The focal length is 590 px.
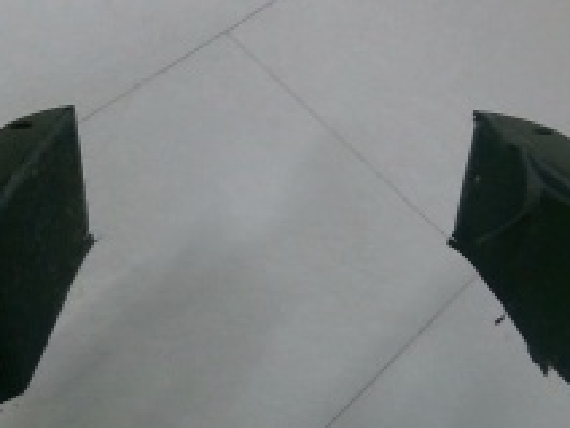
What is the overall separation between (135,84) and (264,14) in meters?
0.04

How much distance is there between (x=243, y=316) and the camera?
129mm

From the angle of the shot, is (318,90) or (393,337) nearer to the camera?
(393,337)

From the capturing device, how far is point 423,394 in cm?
12.7

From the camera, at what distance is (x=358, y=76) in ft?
0.53

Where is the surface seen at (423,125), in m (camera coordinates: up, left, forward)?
(0.024, -0.036, 0.159)

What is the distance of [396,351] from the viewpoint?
0.13m

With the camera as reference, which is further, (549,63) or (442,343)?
(549,63)

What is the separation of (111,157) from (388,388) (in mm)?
84

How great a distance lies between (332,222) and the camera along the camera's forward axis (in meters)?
0.14

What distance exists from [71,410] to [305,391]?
1.89 inches

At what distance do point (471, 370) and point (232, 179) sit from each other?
6.9 cm

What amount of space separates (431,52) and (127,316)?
112 millimetres

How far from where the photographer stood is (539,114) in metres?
0.17

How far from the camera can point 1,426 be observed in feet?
0.36

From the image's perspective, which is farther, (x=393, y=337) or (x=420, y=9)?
(x=420, y=9)

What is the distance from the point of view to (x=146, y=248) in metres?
0.13

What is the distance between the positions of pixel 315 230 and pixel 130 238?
0.04 meters

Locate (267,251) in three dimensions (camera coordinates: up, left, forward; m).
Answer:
(-0.009, 0.004, 0.136)

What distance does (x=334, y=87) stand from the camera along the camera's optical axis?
0.525ft

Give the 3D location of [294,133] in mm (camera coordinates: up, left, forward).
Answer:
(21, -2, 152)
